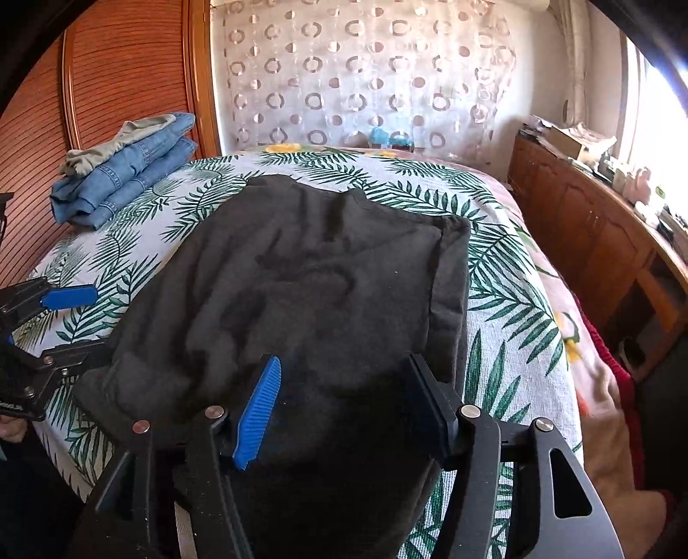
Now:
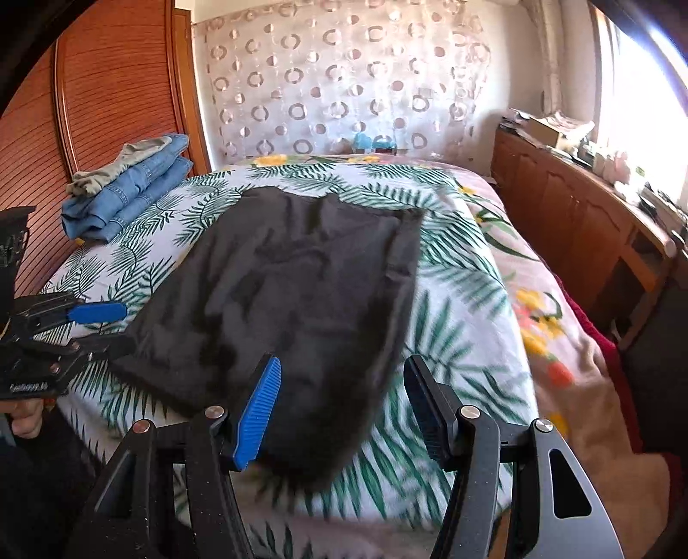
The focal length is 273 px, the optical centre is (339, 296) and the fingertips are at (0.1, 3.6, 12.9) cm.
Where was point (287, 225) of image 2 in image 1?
[299, 224]
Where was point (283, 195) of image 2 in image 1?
[296, 187]
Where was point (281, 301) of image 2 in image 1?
[287, 331]
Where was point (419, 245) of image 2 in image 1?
[467, 267]
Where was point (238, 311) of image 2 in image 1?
[230, 346]
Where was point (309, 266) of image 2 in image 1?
[327, 287]
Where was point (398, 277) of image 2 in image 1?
[445, 311]
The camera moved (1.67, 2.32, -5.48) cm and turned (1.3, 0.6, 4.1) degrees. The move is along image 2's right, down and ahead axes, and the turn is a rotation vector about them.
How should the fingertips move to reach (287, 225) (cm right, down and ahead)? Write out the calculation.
In image 1: (299, 224)
Lens distortion: small
Corrected for the turn = (299, 224) rotated by (-1.3, -0.6, -4.1) degrees = (292, 234)
Shift in y = 234 − 225 = 9 px, too small to triangulate
Depth by eye ≈ 26.7 cm
Right of the camera ≈ -5.4 cm
Down from the camera ≈ -7.2 cm
Offset = (right, down, depth) − fingertips = (-5.4, -7.2, 26.7) − (0.1, 3.6, 12.9) = (-5.5, -10.8, 13.8) cm
If I closed now, would that point be between the fingertips? no
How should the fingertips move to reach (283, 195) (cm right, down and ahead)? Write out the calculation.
In image 1: (296, 187)
Lens distortion: small
Corrected for the turn = (296, 187) rotated by (-1.3, -0.6, -4.1) degrees = (286, 197)
Shift in x = 286 − 283 = 3 px, too small to triangulate
Depth by eye ≈ 31.2 cm
Right of the camera ≈ -6.9 cm
Down from the camera ≈ -12.3 cm
Offset = (right, down, depth) − fingertips = (-6.9, -12.3, 31.2) − (0.1, 3.6, 12.9) = (-7.0, -15.9, 18.3) cm
If I closed now, would that point be between the fingertips? no
